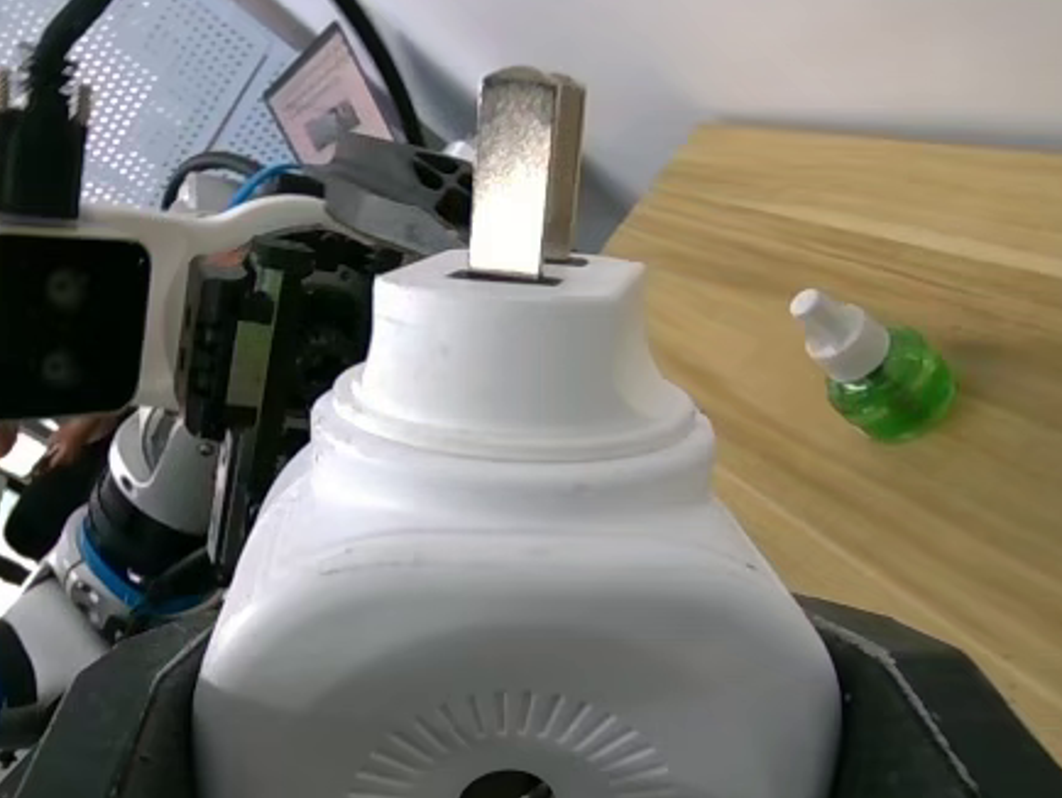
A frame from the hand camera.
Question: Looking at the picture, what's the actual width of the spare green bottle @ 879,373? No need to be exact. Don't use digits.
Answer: thirty-eight millimetres

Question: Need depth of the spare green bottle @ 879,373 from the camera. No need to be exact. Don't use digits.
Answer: three hundred eighty-seven millimetres

